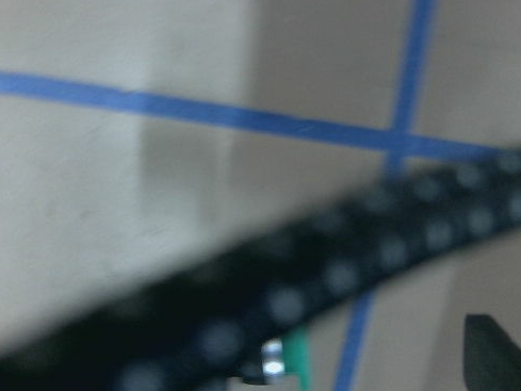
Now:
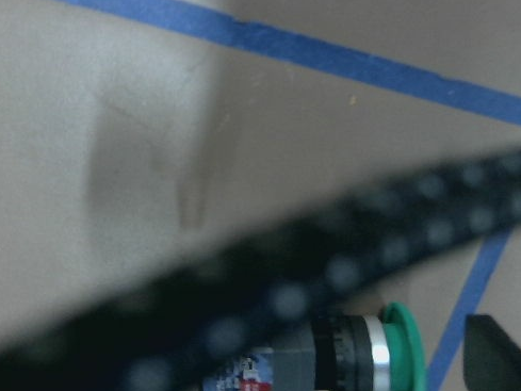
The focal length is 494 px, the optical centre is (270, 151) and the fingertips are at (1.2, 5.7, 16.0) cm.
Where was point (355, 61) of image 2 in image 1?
[218, 113]
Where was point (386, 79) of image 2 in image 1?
[246, 124]
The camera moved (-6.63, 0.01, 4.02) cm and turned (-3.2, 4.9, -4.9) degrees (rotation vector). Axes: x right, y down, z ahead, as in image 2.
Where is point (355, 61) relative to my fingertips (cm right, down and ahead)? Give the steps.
In image 1: (218, 113)
Lens distortion: small
With the camera's turn undone = (218, 113) rotated by (3.2, -4.9, 4.9) degrees = (179, 78)
Parallax in x = 179 - 355 = -176 px
Pixels from centre = 179 - 270 = -91 px
Depth = (focal length * move right - pixels from centre * move ahead) / parallax = (494 * (-6.63) - (-91) * 4.02) / (-176) = (-3275.22 - (-365.82)) / (-176) = -2909.4 / (-176) = 16.5 cm
Right of the camera = (x - centre x) * depth / focal length = (355 - 270) * 16.5 / 494 = 2.8 cm
Down from the camera = (y - centre y) * depth / focal length = (61 - 151) * 16.5 / 494 = -3.0 cm
From the fingertips = (right, down, depth) - fingertips = (2.8, -3.0, 16.5) - (1.2, 5.7, 16.0) = (1.6, -8.7, 0.5) cm
Between the fingers? no
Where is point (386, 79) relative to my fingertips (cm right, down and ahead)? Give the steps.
In image 1: (246, 124)
Lens distortion: small
With the camera's turn undone = (246, 124) rotated by (3.2, -4.9, 4.9) degrees = (207, 92)
Parallax in x = 207 - 386 = -179 px
Pixels from centre = 207 - 270 = -63 px
Depth = (focal length * move right - pixels from centre * move ahead) / parallax = (494 * (-6.63) - (-63) * 4.02) / (-179) = (-3275.22 - (-253.26)) / (-179) = -3021.96 / (-179) = 16.9 cm
Right of the camera = (x - centre x) * depth / focal length = (386 - 270) * 16.9 / 494 = 4.0 cm
Down from the camera = (y - centre y) * depth / focal length = (79 - 151) * 16.9 / 494 = -2.5 cm
From the fingertips = (right, down, depth) - fingertips = (4.0, -2.5, 16.9) - (1.2, 5.7, 16.0) = (2.8, -8.2, 0.9) cm
Between the fingers? no
